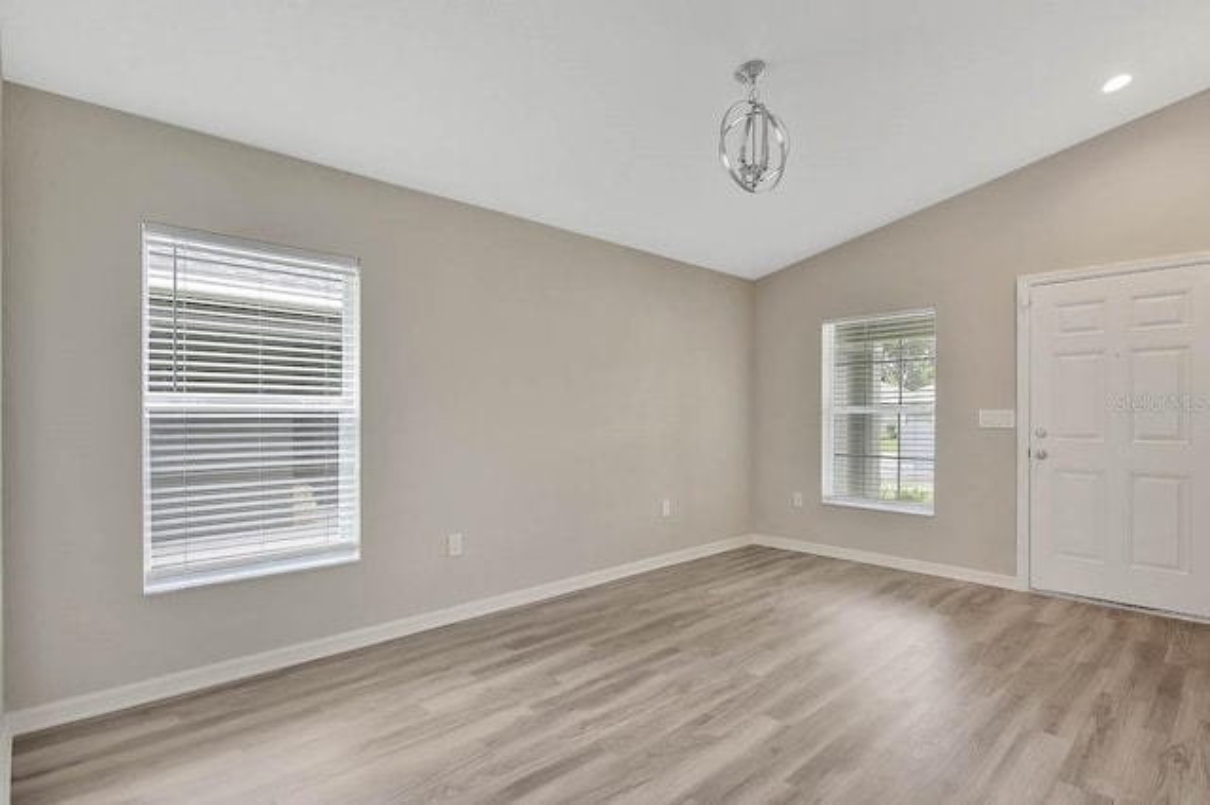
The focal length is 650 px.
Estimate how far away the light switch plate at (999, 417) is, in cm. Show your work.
Edge pixels: (977, 419), (1015, 419)
Real size ≈ 25.6 cm
Apparent size = 1015 - 977 = 38 px
Depth = focal length * real size / apparent size = 650 * 25.6 / 38 = 437.9 cm
